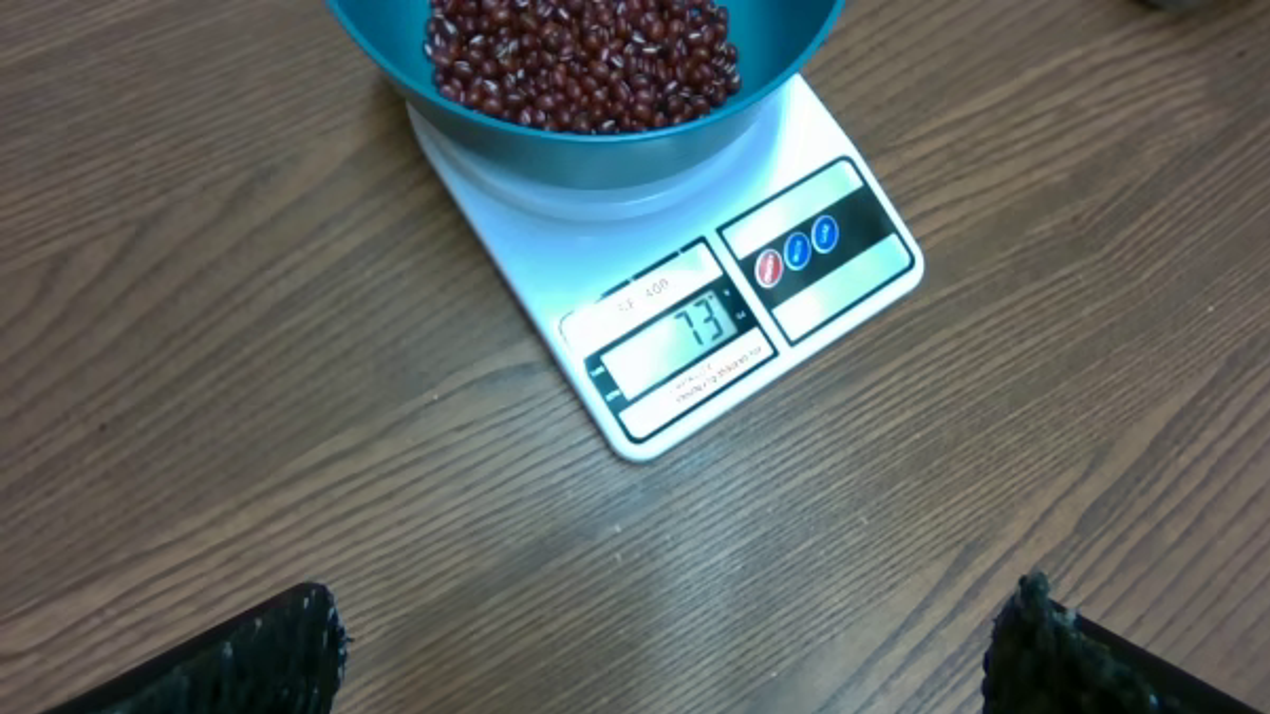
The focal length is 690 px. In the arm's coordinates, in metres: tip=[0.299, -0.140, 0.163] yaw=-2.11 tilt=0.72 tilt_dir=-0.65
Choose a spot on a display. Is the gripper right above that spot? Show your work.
Display: pixel (698, 328)
Going straight down, the gripper lands at: (633, 584)
Offset right in the picture ≈ 0.022 m
Offset up in the picture ≈ 0.096 m
Picture right, in the arm's axes = (cos(yaw), sin(yaw)) = (cos(-2.11), sin(-2.11)) = (-0.513, -0.858)
Picture up, in the arm's axes = (-sin(yaw), cos(yaw)) = (0.858, -0.513)
Move = offset right × picture right + offset up × picture up = 0.022 × (-0.513, -0.858) + 0.096 × (0.858, -0.513) = (0.071, -0.068) m
Target = tip + move = (0.299, -0.140) + (0.071, -0.068) = (0.370, -0.208) m
Distance to move = √(0.071² + (-0.068)²) = 0.098 m
Lined up (within 0.02 m)? 0.098 ≥ 0.02, so no
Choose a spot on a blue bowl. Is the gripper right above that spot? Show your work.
Blue bowl: pixel (552, 161)
Going straight down, the gripper lands at: (633, 584)
Offset right in the picture ≈ -0.031 m
Offset up in the picture ≈ 0.125 m
Picture right, in the arm's axes = (cos(yaw), sin(yaw)) = (cos(-2.11), sin(-2.11)) = (-0.513, -0.858)
Picture up, in the arm's axes = (-sin(yaw), cos(yaw)) = (0.858, -0.513)
Move = offset right × picture right + offset up × picture up = -0.031 × (-0.513, -0.858) + 0.125 × (0.858, -0.513) = (0.123, -0.038) m
Target = tip + move = (0.299, -0.140) + (0.123, -0.038) = (0.422, -0.178) m
Distance to move = √(0.123² + (-0.038)²) = 0.129 m
Lined up (within 0.02 m)? 0.129 ≥ 0.02, so no
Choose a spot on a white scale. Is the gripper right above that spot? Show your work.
White scale: pixel (692, 277)
Going straight down, the gripper lands at: (633, 584)
Offset right in the picture ≈ 0.020 m
Offset up in the picture ≈ 0.115 m
Picture right, in the arm's axes = (cos(yaw), sin(yaw)) = (cos(-2.11), sin(-2.11)) = (-0.513, -0.858)
Picture up, in the arm's axes = (-sin(yaw), cos(yaw)) = (0.858, -0.513)
Move = offset right × picture right + offset up × picture up = 0.020 × (-0.513, -0.858) + 0.115 × (0.858, -0.513) = (0.088, -0.076) m
Target = tip + move = (0.299, -0.140) + (0.088, -0.076) = (0.387, -0.216) m
Distance to move = √(0.088² + (-0.076)²) = 0.116 m
Lined up (within 0.02 m)? 0.116 ≥ 0.02, so no
